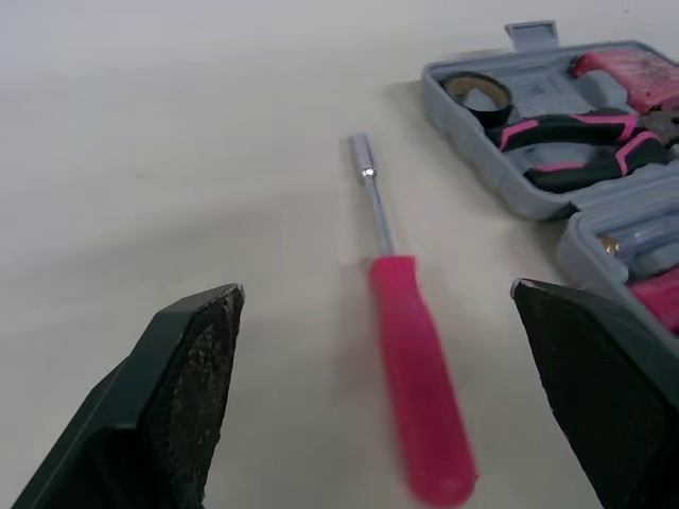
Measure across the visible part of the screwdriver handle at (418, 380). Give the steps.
Actual size ≈ 1.9 cm
Opposite edges: (390, 388), (448, 373)
Size in pixels = √((448 − 390)² + (388 − 373)²) = 60 px
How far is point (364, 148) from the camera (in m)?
0.213
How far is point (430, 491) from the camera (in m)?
0.115
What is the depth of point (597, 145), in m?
0.231
